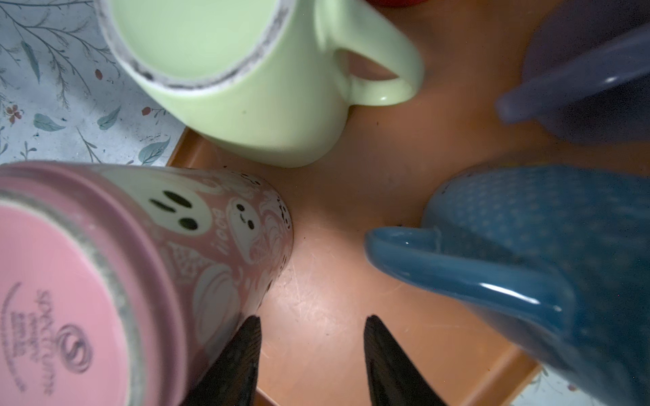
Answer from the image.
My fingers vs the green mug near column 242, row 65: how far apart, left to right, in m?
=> 0.017 m to the left.
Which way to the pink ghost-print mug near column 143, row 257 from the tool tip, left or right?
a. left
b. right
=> a
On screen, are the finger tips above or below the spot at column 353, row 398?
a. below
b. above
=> b
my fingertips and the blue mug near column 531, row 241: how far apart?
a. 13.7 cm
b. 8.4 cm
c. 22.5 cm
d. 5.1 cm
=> b
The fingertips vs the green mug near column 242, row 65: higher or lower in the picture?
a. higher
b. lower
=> b
